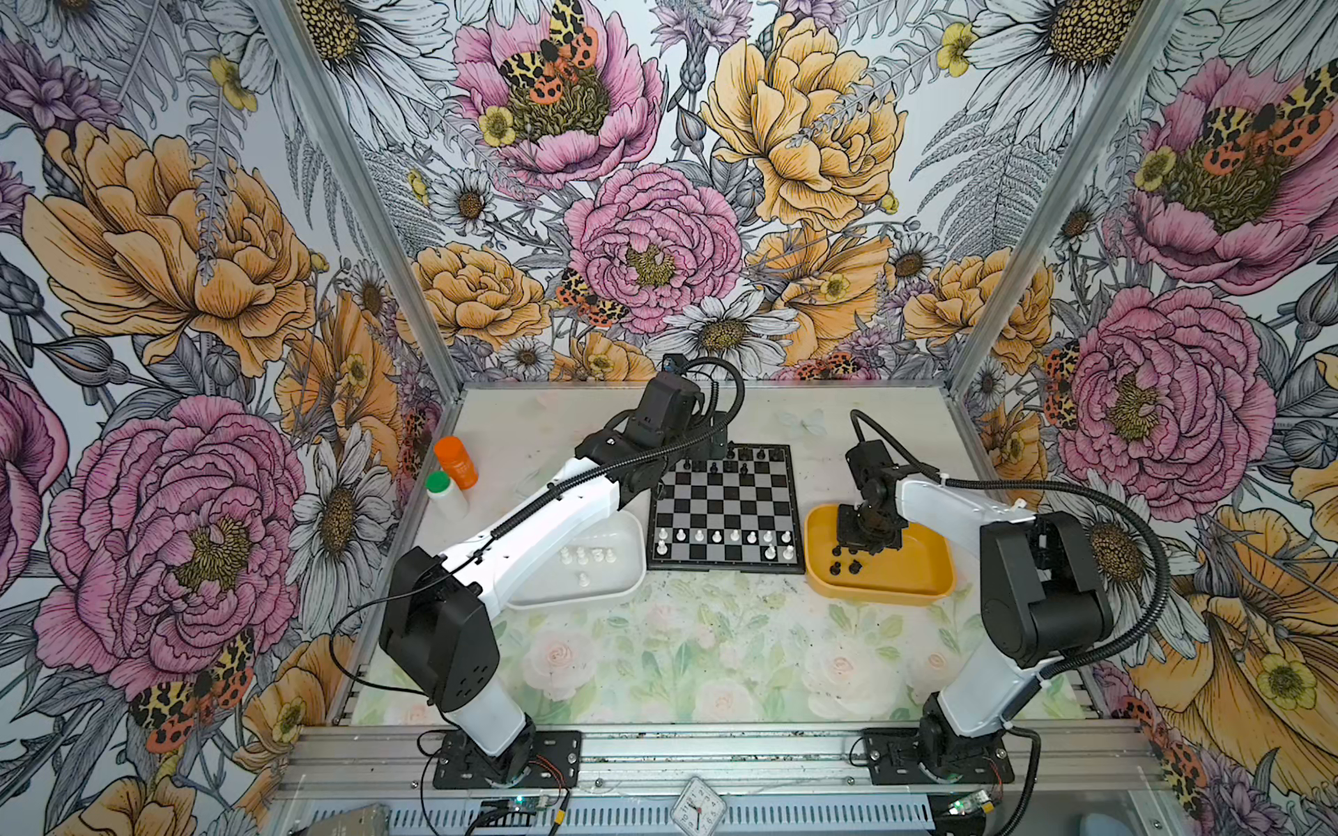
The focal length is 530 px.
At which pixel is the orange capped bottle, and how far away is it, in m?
(452, 453), 0.993 m
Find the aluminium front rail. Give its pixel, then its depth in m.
(1128, 759), 0.771 m
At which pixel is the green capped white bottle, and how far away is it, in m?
(450, 499), 0.951 m
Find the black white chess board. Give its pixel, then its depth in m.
(736, 512), 1.003 m
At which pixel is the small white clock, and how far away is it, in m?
(697, 802), 0.700 m
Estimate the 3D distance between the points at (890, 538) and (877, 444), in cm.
16.9
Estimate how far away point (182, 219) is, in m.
0.60
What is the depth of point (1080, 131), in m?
0.86
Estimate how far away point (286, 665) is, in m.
0.76
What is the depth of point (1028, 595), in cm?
48.8
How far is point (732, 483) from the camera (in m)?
1.05
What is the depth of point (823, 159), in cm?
90.8
